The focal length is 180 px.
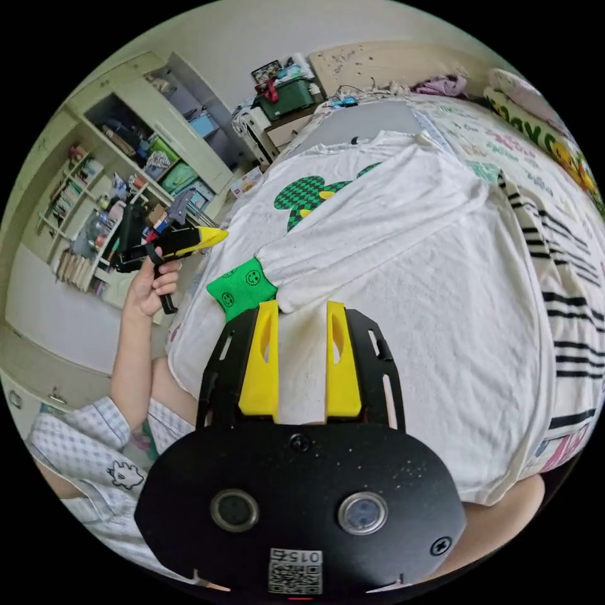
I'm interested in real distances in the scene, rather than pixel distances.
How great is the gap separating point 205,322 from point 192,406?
0.254 meters

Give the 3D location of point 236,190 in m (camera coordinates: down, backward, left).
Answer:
(-1.543, -1.954, 0.885)

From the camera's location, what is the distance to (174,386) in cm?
37.3

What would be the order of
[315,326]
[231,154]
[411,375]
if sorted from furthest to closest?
[231,154] → [315,326] → [411,375]

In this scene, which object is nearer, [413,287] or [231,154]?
[413,287]

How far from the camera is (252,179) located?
187.0 cm

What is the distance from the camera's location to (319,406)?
7.52 inches

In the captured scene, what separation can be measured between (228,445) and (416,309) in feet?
0.726

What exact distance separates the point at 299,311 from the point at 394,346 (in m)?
0.136

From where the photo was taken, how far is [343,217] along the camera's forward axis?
0.285m

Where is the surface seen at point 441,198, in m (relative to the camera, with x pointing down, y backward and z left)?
(-0.188, -0.216, -0.239)

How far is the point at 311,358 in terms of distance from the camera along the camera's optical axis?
22.1 cm

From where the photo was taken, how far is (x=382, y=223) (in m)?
0.247

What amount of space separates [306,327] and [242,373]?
17.3 centimetres

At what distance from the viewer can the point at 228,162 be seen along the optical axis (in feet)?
7.773

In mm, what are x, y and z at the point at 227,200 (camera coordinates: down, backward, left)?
(-1640, -2300, 1154)

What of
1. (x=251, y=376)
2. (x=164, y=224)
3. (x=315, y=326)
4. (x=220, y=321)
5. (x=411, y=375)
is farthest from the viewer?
(x=164, y=224)

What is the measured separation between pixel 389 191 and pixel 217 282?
0.356 m

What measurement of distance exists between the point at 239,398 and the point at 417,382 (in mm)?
183

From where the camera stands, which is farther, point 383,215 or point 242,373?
point 383,215

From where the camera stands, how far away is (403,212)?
0.780 ft

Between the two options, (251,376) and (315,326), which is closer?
(251,376)

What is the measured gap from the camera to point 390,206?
25.2cm
